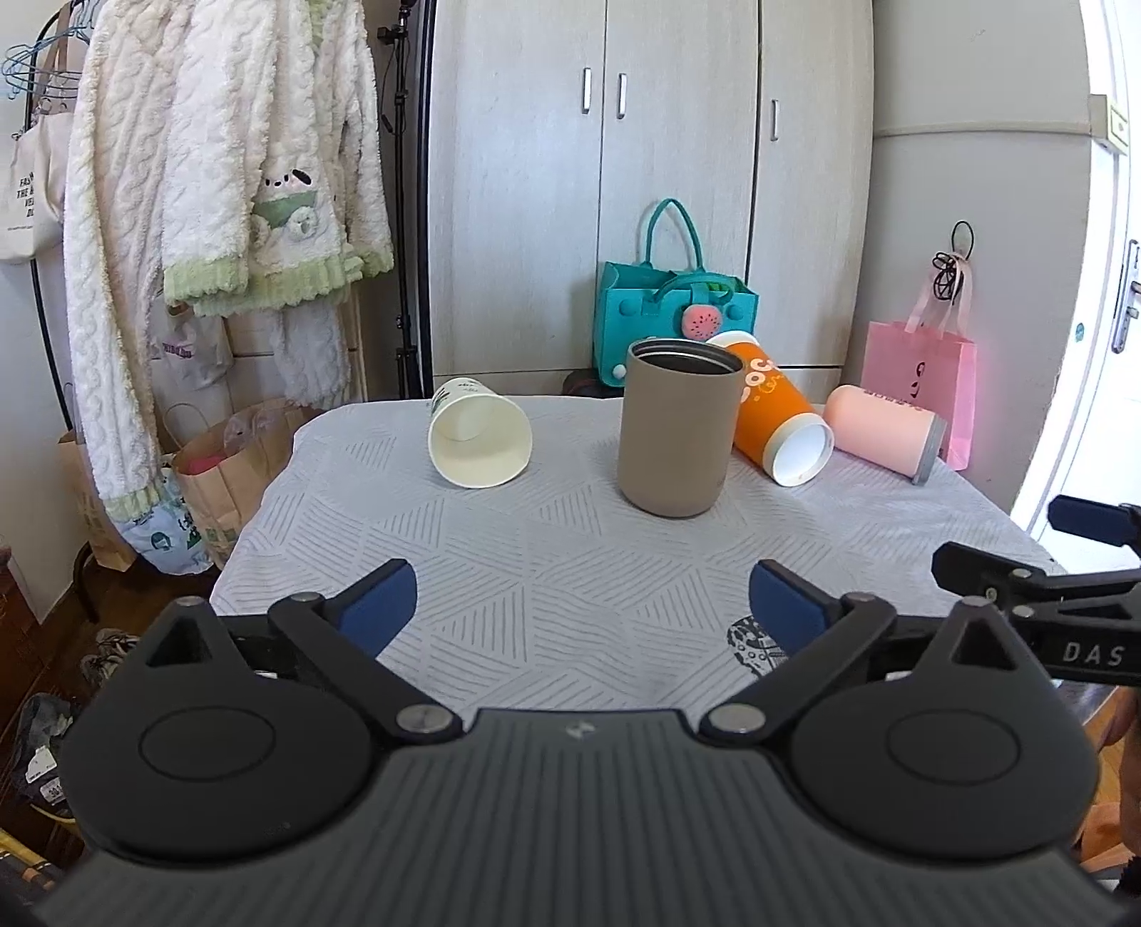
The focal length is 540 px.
1. Which way do you tap the orange cup at x=782, y=433, right or left in this view, to open the gap between it and the white paper cup at x=477, y=433?
right
2. If a wiper moved leftward across the whole photo, which would it pass later, the white paper cup at x=477, y=433 or the orange cup at x=782, y=433?
the white paper cup
3. If the image were rotated by two quarter turns, would the pink tumbler at x=897, y=436 sit on the right or left?
left
4. From the camera's view, which side of the tan tumbler at x=683, y=387 should I push, right or left, to slide it toward the pink tumbler at x=897, y=436?
left
